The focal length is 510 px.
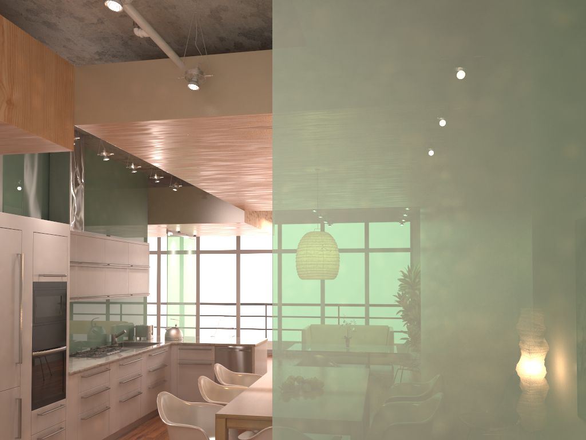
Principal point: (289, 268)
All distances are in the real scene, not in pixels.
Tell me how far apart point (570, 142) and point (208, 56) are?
226 cm

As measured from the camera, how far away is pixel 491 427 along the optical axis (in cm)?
188

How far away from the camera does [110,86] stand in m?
3.35

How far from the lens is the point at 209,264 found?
12278mm

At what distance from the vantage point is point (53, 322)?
4.50 meters

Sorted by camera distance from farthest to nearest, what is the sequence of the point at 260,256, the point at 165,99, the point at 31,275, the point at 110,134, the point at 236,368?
the point at 260,256 > the point at 236,368 > the point at 31,275 > the point at 110,134 > the point at 165,99

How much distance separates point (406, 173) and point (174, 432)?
8.93ft

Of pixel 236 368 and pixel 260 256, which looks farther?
pixel 260 256

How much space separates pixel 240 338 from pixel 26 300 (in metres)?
3.69

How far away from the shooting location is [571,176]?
185 centimetres

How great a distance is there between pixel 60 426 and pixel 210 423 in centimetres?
148

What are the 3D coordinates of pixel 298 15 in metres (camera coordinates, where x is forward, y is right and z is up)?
(2.05, 0.04, 1.03)

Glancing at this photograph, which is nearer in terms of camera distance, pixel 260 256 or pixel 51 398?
pixel 51 398

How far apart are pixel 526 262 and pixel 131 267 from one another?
553 centimetres

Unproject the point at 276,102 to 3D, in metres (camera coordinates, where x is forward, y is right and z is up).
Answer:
(2.06, -0.05, 0.68)

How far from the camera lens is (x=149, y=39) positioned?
3454 mm

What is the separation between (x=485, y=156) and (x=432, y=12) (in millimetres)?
600

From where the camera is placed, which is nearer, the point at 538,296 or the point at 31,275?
the point at 538,296

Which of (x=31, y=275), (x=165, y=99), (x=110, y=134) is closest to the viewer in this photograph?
(x=165, y=99)

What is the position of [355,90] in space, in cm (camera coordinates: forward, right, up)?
(200, 26, 70)

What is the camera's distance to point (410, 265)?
1.95 meters

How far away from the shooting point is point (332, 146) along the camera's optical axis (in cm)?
201

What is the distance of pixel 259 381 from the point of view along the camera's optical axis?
4.70m
